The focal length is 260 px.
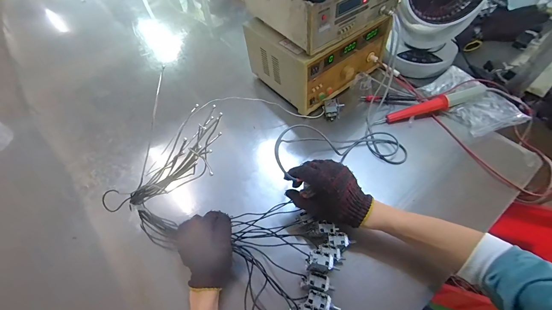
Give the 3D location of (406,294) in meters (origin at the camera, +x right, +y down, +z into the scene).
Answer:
(0.231, 0.246, 0.458)

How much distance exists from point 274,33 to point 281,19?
5.1 cm

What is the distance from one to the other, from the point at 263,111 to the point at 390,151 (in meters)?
0.342

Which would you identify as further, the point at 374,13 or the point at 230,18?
the point at 230,18

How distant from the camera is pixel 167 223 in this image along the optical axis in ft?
1.751

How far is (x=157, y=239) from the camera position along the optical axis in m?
0.541

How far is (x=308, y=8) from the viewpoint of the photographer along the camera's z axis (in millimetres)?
490

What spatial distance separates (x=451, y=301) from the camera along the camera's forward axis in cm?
103.0

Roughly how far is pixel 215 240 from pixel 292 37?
18.45 inches

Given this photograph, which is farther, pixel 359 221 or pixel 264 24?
pixel 264 24

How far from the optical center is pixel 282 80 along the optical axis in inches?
27.54

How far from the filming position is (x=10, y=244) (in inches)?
27.39

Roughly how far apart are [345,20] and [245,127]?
35.7 centimetres

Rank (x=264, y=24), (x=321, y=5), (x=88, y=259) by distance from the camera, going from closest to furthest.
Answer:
1. (x=321, y=5)
2. (x=264, y=24)
3. (x=88, y=259)

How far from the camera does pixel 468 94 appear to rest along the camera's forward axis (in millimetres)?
678

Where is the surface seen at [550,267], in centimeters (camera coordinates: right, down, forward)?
(34.0, 14.0, 32.2)

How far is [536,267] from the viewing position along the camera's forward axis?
12.73 inches

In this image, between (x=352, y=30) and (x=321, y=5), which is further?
(x=352, y=30)

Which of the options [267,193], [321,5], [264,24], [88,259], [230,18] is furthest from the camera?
[230,18]

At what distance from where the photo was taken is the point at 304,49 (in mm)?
574

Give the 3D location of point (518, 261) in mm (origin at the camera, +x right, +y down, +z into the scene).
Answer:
(317, 140, 339)

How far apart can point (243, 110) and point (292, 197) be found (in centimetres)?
32.6

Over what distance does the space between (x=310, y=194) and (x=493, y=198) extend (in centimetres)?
42.8
